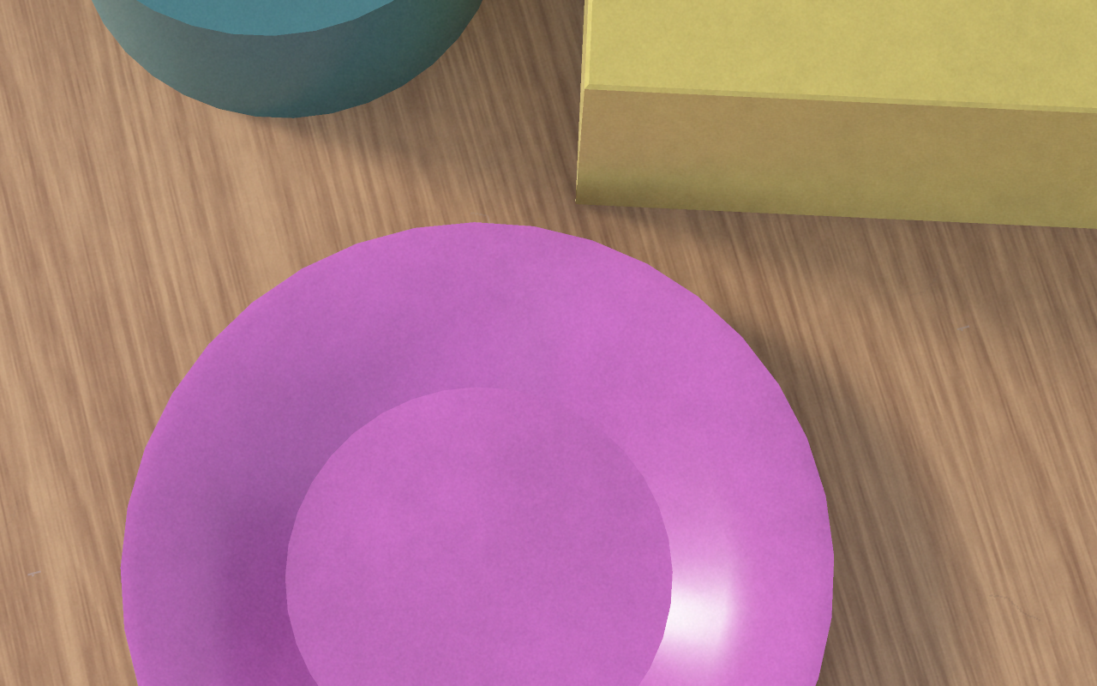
(1) Need depth of pixel (325,446) from the camera.
Options: 52.8 cm | 28.7 cm
Solution: 52.8 cm
(2) Depth reading at pixel (842,69)?
Options: 144.0 cm | 48.1 cm | 249.2 cm | 83.2 cm
Solution: 48.1 cm
(3) How much is the distance from pixel (578,488) to pixel (161,635)?
Options: 4.6 cm | 9.2 cm
Solution: 9.2 cm
(4) camera to pixel (722,604) distance pls
Options: 51.6 cm | 108.3 cm
Solution: 51.6 cm
